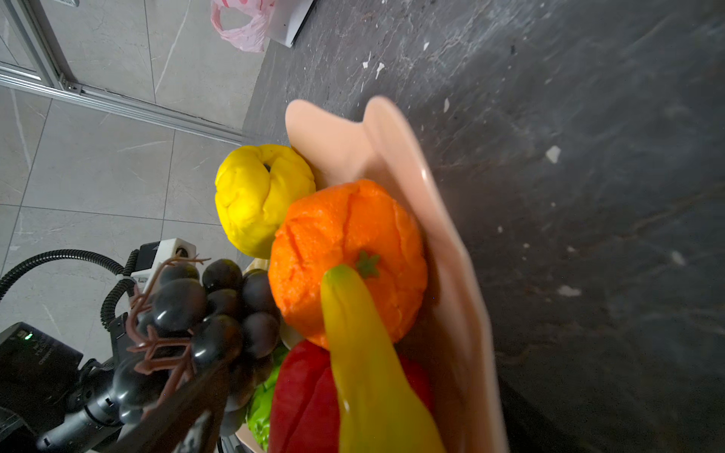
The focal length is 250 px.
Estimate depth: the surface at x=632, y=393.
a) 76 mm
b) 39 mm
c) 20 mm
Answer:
a
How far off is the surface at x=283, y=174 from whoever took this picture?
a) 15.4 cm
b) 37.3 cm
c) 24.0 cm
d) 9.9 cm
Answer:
a
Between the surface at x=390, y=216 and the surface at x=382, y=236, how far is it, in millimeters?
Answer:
9 mm.
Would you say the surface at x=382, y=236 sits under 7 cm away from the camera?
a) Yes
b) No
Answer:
b
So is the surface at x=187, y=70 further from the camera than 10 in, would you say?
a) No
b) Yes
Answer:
b
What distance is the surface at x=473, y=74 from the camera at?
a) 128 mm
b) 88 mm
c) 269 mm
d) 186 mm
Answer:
a
